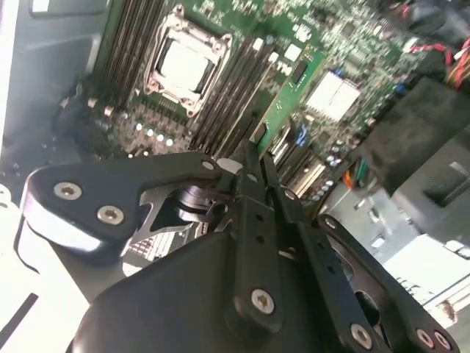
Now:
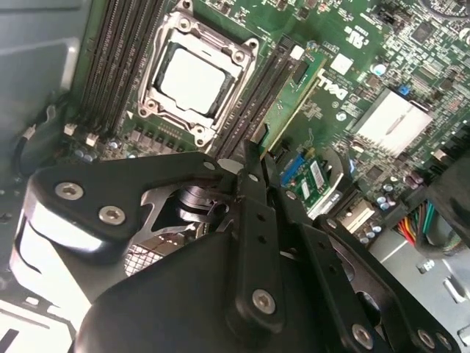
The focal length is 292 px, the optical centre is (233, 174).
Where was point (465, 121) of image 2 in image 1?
[386, 96]
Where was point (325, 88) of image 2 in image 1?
[282, 71]
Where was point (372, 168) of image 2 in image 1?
[322, 133]
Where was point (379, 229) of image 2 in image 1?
[331, 183]
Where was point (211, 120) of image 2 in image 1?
[199, 96]
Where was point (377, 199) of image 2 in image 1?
[327, 158]
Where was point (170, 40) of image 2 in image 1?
[167, 35]
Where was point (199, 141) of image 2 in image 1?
[190, 112]
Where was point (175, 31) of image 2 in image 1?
[171, 29]
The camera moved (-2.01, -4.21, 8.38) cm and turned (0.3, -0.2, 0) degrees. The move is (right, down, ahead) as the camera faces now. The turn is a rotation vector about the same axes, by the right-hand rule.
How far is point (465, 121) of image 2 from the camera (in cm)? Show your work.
In image 1: (386, 96)
Lens distortion: small
With the camera's turn undone = (386, 96) rotated by (-0.3, 0.2, 0) degrees = (387, 97)
Shift in x = 387 - 465 = -78 px
Pixels from centre = 387 - 233 = 154 px
Depth = (focal length · move right - pixels from centre · move ahead) / shift = (292 · (-2.01) - 154 · 8.38) / (-78) = (-586.92 - 1290.52) / (-78) = -1877.44 / (-78) = 24.1 cm
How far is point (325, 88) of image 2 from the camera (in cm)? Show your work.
In image 1: (282, 71)
Lens distortion: small
With the camera's turn undone = (282, 71) rotated by (-0.3, 0.2, 0) degrees = (283, 73)
Shift in x = 283 - 325 = -42 px
Pixels from centre = 283 - 233 = 50 px
Depth = (focal length · move right - pixels from centre · move ahead) / shift = (292 · (-2.01) - 50 · 8.38) / (-42) = (-586.92 - 419) / (-42) = -1005.92 / (-42) = 24.0 cm
